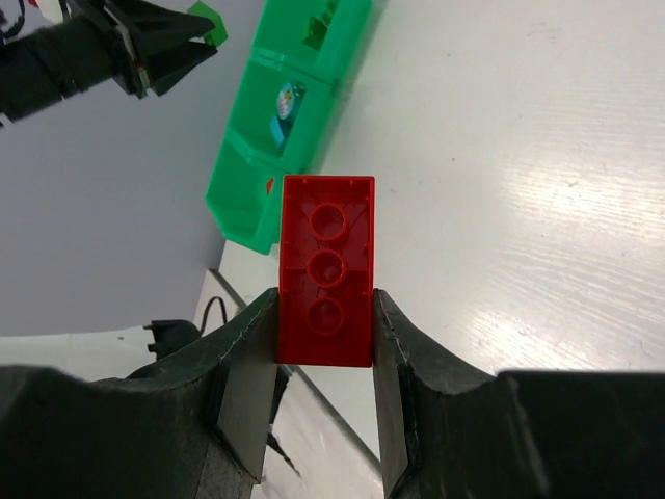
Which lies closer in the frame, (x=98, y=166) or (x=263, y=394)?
(x=263, y=394)

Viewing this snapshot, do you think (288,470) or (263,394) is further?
(288,470)

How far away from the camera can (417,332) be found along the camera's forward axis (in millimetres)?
101

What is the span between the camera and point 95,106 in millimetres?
662

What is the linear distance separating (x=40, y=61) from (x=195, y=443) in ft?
1.359

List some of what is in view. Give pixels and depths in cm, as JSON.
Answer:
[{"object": "tray", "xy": [301, 114], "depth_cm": 51.0}, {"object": "long red brick", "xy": [325, 270], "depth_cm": 13.9}]

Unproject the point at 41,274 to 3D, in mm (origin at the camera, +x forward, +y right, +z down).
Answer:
(690, -513, 47)

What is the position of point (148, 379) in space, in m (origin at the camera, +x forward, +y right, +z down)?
(0.068, -0.032, 0.022)

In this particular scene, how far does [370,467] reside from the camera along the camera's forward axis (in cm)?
37.9

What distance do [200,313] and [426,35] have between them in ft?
2.156

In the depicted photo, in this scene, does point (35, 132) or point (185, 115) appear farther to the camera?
point (185, 115)

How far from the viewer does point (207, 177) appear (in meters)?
0.785

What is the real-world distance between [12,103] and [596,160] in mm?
454

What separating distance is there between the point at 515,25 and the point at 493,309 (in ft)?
0.741

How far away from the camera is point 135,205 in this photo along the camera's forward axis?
2.408 ft

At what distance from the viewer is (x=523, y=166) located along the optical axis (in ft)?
0.985

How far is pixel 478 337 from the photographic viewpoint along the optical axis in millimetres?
310

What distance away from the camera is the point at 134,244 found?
0.752 meters
